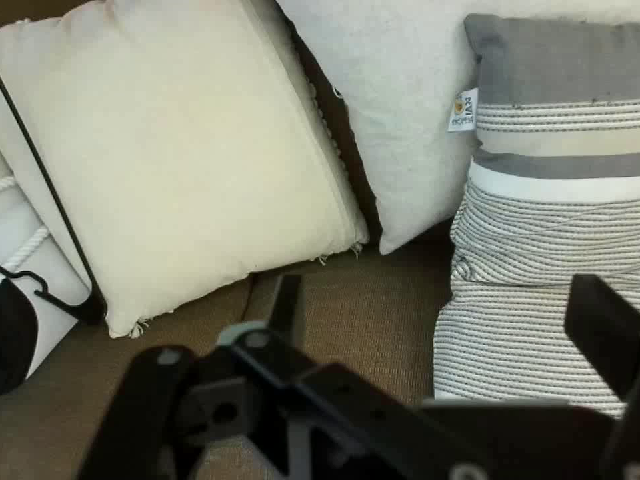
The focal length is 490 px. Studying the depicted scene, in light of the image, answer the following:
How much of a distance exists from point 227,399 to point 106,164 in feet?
1.976

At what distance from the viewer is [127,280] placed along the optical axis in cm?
70.8

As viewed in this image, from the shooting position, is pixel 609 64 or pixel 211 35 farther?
pixel 211 35

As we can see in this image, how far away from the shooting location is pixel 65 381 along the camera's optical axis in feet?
2.614

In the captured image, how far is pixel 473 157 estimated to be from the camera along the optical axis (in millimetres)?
535

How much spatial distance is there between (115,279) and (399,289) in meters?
0.412

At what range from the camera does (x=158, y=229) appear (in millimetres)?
681

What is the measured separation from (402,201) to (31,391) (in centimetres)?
66.3

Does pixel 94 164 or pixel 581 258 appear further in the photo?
pixel 94 164

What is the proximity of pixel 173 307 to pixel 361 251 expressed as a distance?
315 millimetres

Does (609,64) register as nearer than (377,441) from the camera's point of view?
No

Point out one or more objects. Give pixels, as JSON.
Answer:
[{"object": "black hanger", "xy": [90, 308]}]

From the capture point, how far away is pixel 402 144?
0.579 m

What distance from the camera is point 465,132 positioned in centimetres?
54.1

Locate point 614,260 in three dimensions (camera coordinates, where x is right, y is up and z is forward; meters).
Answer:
(0.317, -0.022, 0.513)

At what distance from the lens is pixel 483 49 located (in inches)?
18.44

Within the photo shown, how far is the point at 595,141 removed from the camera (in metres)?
0.454

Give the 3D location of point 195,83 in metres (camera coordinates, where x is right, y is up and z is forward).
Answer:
(-0.158, 0.200, 0.632)
